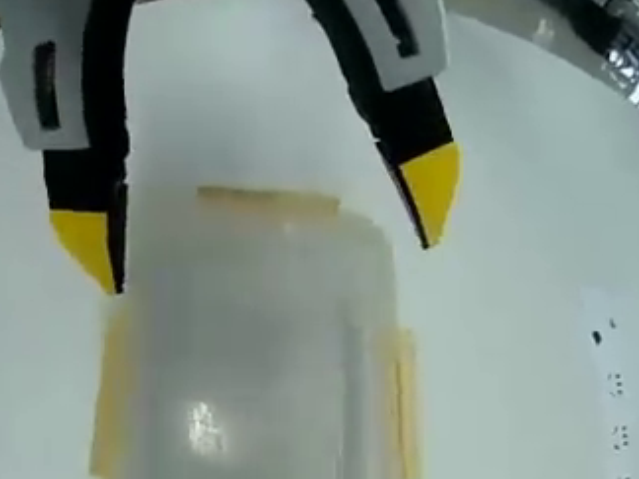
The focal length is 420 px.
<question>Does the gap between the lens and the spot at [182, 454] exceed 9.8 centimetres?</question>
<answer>yes</answer>
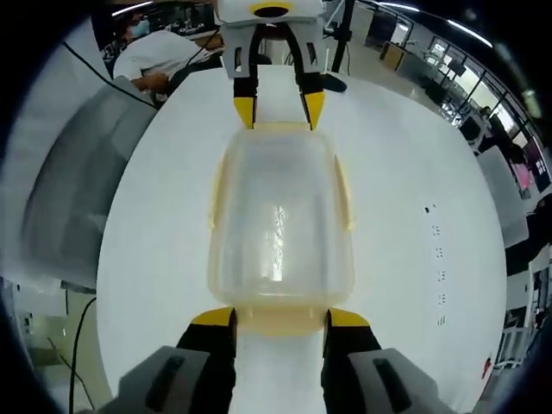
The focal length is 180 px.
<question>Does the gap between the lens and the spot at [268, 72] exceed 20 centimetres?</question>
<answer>yes</answer>
